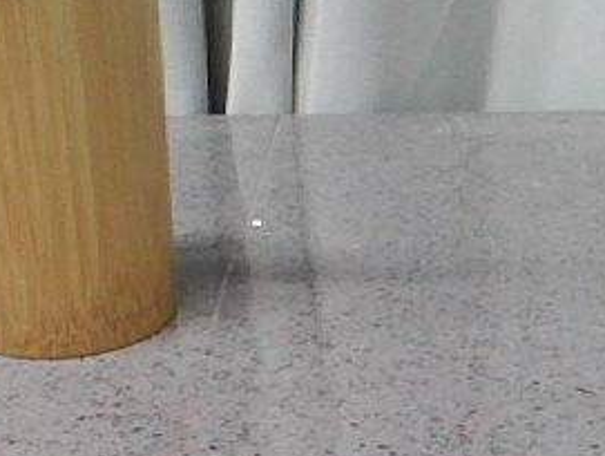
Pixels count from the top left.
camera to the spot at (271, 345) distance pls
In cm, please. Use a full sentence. The spot at (271, 345) is at a depth of 37.5 centimeters.
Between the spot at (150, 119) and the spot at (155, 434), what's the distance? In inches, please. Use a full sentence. A string stretched from the spot at (150, 119) to the spot at (155, 434) would measure 4.1 inches.
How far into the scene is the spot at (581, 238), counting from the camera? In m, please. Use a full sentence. The camera is separated from the spot at (581, 238) by 0.471 meters.
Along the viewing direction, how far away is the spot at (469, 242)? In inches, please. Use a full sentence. The spot at (469, 242) appears at a camera distance of 18.4 inches.
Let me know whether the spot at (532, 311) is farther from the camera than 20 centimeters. yes
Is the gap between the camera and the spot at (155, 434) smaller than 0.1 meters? no
